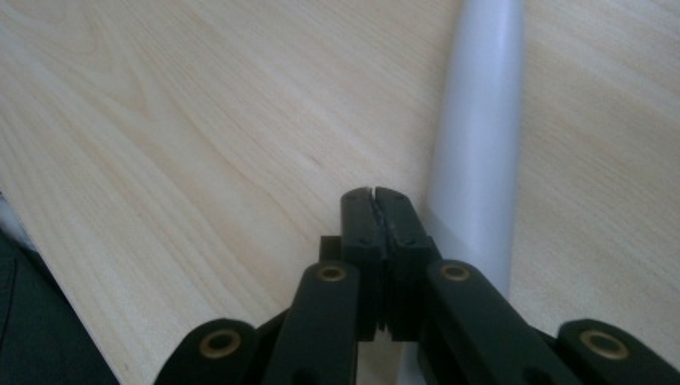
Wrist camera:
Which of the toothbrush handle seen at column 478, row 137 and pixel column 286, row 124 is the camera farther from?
Pixel column 286, row 124

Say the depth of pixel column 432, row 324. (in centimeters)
6.8 centimeters

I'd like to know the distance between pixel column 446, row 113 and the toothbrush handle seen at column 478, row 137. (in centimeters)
1.6 centimeters

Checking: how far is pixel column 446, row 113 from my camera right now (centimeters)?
12.4 centimeters

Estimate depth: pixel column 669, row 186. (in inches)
4.5 inches

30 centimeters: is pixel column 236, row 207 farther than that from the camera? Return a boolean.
False

